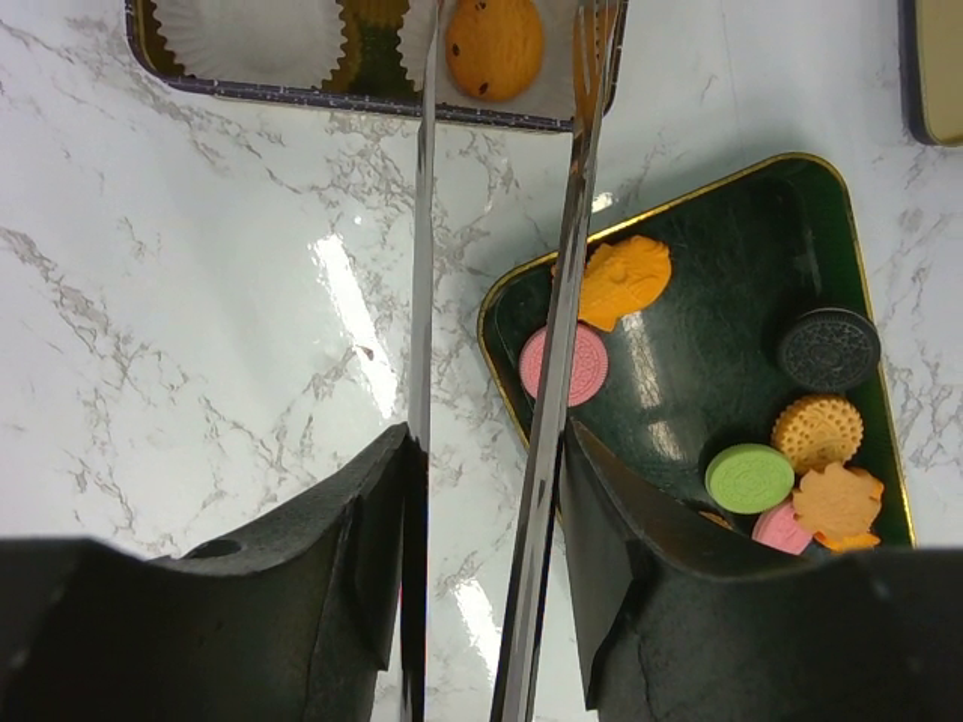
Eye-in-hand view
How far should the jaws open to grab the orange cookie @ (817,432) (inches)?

About 1.9 inches across.

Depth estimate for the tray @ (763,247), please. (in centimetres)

It's 29.1 centimetres away.

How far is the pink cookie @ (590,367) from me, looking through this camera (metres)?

Close to 0.295 metres.

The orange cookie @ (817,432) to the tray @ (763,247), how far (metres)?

Around 0.105 metres.

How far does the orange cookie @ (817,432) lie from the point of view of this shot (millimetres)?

Its depth is about 314 millimetres.

